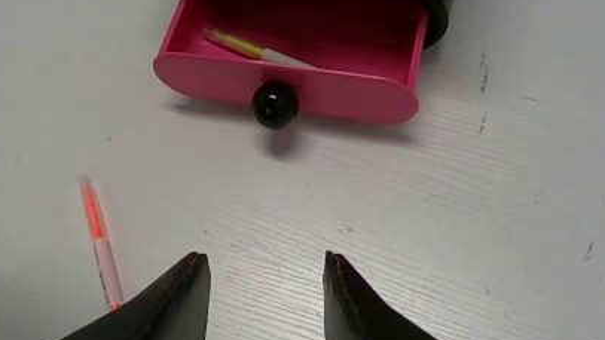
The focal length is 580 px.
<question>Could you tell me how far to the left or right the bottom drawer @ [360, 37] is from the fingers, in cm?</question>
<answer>5.5 centimeters to the right or so.</answer>
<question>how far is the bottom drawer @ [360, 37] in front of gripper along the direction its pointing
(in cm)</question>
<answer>Estimated 27.4 centimeters.</answer>
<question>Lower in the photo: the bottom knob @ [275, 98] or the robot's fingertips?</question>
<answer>The robot's fingertips are lower in the photo.</answer>
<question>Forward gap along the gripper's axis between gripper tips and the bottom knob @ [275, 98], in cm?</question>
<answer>Approx. 20.1 centimeters.</answer>
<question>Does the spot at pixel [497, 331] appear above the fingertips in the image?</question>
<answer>No.</answer>
